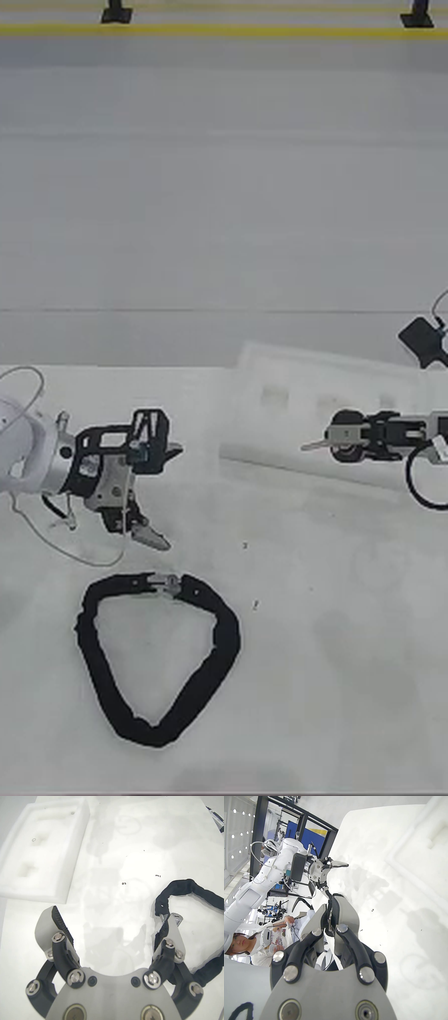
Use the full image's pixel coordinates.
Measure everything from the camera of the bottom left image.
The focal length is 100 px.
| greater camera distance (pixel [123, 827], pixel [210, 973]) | Pixel [123, 827] |
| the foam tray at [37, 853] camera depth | 248 millimetres |
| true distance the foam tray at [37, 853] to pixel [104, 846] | 167 millimetres |
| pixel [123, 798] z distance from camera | 317 millimetres |
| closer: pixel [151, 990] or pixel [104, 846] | Pixel [151, 990] |
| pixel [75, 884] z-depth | 250 millimetres |
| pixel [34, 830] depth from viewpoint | 272 millimetres |
